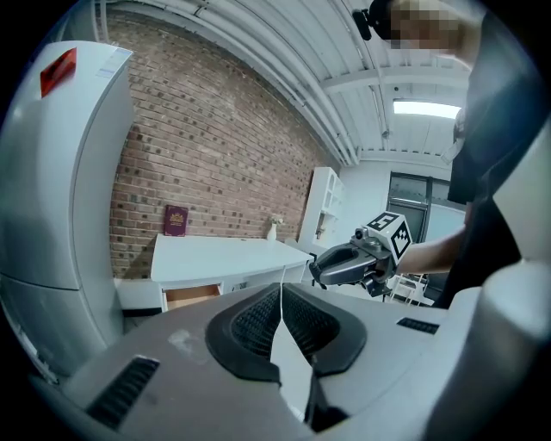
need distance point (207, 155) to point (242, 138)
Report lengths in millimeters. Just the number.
366
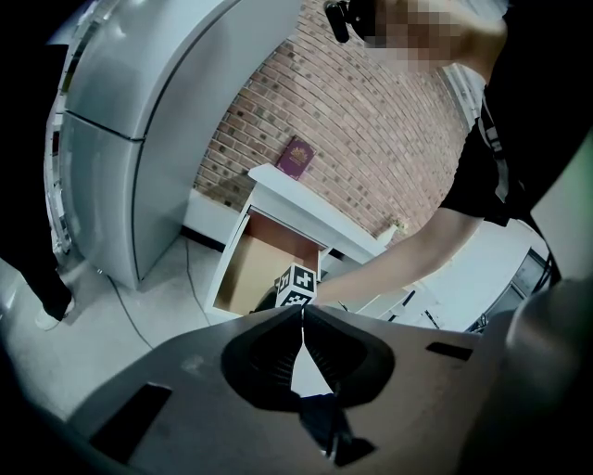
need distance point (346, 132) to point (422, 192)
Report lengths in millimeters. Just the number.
928
